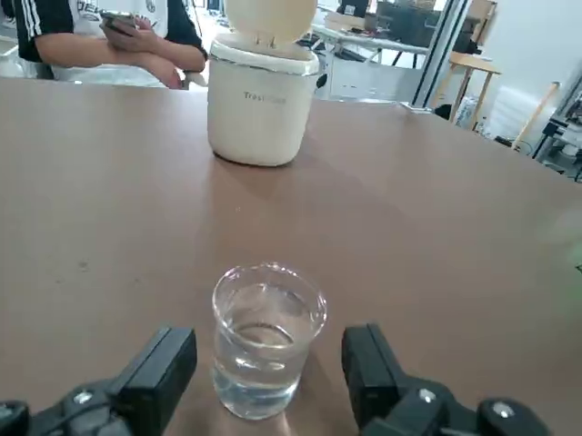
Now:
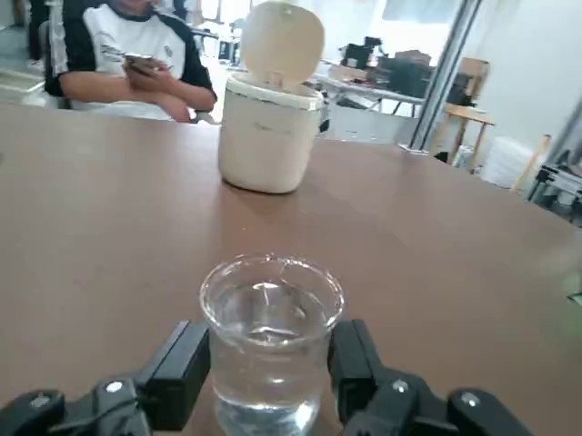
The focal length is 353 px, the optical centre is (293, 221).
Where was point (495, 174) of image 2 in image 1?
[499, 126]
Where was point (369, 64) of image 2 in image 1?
[368, 10]
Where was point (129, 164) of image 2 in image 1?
[113, 141]
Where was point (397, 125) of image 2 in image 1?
[398, 77]
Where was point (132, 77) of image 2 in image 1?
[112, 38]
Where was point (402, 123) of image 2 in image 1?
[403, 75]
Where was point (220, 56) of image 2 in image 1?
[209, 6]
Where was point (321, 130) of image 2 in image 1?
[318, 86]
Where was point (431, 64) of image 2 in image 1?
[436, 8]
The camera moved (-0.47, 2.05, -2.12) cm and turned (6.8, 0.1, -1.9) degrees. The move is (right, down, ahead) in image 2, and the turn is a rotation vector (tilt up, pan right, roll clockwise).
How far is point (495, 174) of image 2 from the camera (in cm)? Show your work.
Same point in image 1: (499, 126)
Lens distortion: small
Without the rotation = (499, 126) rotated by (-6.8, -0.1, 1.9) degrees = (496, 176)
Disparity in y = 176 - 174 = 2 px, too small to triangulate
Depth ≈ 381.0 cm
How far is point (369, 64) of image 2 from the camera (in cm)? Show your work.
Same point in image 1: (368, 10)
Lens distortion: small
Without the rotation = (368, 10) rotated by (-6.8, -0.1, 1.9) degrees = (369, 66)
Disparity in y = 66 - 64 = 2 px, too small to triangulate
Depth ≈ 258.6 cm
